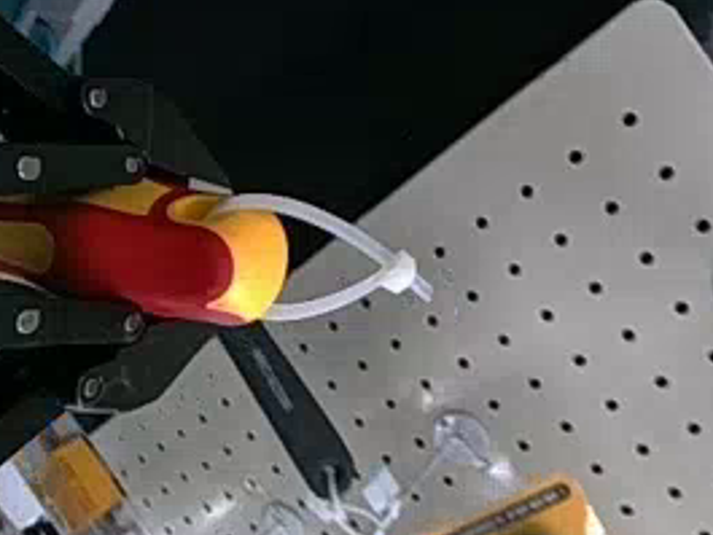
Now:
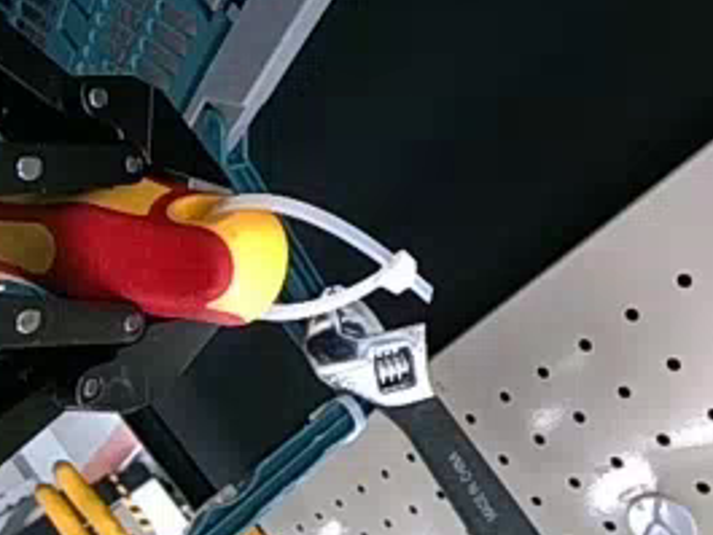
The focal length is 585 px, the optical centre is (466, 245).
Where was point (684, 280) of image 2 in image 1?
[481, 223]
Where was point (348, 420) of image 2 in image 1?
hidden
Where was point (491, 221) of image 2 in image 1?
[329, 167]
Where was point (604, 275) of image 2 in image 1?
[417, 216]
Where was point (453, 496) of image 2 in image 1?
[255, 389]
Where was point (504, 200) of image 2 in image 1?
[342, 148]
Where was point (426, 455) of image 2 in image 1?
[232, 353]
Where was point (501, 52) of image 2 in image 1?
[343, 12]
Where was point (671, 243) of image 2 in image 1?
[471, 189]
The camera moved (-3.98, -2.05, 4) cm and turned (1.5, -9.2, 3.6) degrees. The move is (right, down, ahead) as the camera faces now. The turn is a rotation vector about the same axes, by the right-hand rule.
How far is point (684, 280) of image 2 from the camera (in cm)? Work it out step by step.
Match in image 1: (481, 223)
Lens distortion: small
Without the rotation = (481, 223) rotated by (-1.5, 9.2, -3.6) degrees = (575, 234)
Shift in x = 575 − 684 = -109 px
Pixels from centre = 575 − 466 = 109 px
Depth = (focal length × move right − pixels from centre × move ahead) ÷ shift = (585 × (-3.98) − 109 × 4) ÷ (-109) = (-2328.3 − 436) ÷ (-109) = -2764.3 ÷ (-109) = 25.4 cm
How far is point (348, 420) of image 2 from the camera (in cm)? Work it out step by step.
Match in image 1: hidden, so can't triangulate
Depth ≈ 20.5 cm
